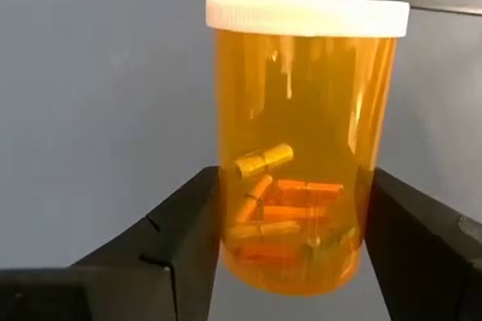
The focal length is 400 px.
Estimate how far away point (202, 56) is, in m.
0.278
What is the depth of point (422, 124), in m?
0.305
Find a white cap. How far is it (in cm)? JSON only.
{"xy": [309, 16], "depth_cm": 7.1}
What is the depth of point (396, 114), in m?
0.302
